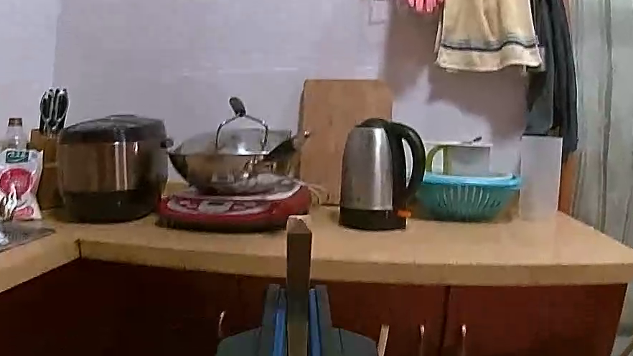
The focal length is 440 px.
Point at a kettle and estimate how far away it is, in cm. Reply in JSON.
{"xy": [379, 189], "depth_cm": 92.0}
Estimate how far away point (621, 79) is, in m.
1.316
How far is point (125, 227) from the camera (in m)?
0.935
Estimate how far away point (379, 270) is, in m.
0.716
